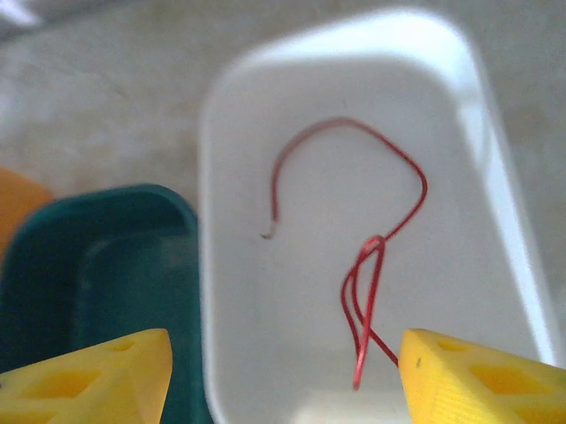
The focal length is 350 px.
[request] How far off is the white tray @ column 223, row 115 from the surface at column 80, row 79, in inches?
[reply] ~9.6 inches.
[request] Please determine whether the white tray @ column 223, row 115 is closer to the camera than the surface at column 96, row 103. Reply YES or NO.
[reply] YES.
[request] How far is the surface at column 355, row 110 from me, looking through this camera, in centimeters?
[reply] ~25.7 centimeters.
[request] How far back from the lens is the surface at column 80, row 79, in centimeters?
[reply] ~37.4 centimeters.
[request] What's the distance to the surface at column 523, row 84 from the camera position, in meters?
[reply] ~0.231 meters.
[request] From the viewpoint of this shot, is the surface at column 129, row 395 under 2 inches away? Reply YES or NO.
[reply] NO.
